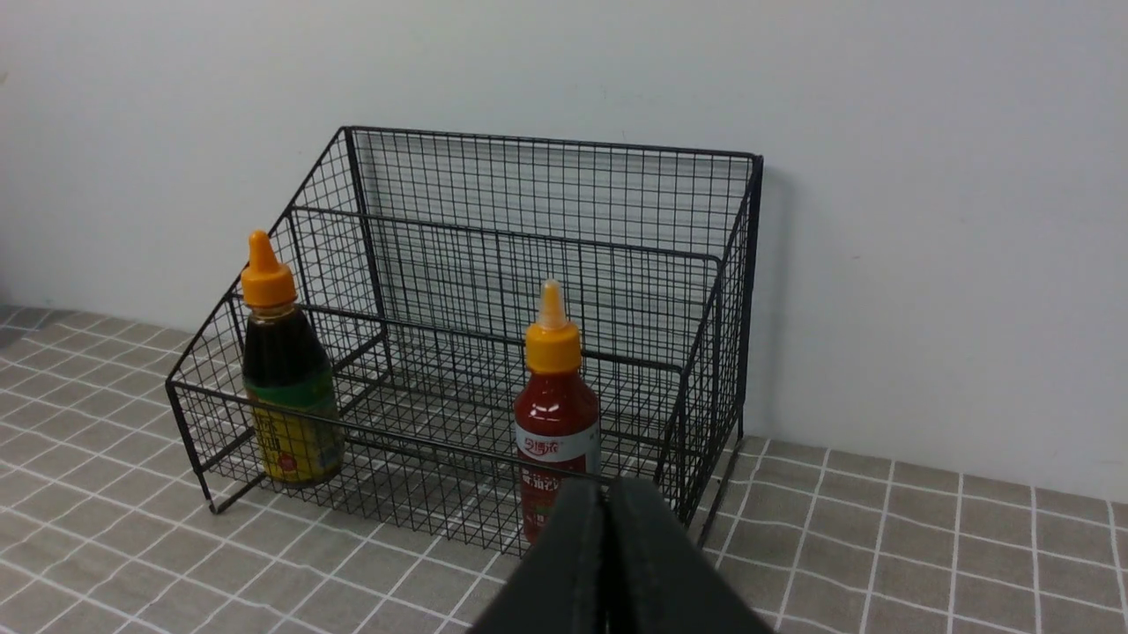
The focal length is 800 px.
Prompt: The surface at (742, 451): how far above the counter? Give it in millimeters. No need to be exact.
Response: 0 millimetres

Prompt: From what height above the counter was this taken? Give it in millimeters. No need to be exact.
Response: 404 millimetres

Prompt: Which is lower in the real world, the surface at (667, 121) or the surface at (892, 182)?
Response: The surface at (892, 182)

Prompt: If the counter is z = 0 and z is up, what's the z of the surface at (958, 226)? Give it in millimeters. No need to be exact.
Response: 197 millimetres

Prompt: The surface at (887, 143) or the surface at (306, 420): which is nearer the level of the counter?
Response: The surface at (306, 420)

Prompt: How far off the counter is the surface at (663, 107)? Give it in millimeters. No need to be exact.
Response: 273 millimetres

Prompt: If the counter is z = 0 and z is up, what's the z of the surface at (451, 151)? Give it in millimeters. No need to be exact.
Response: 234 millimetres

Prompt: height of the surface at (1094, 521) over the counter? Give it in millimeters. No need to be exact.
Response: 0 millimetres

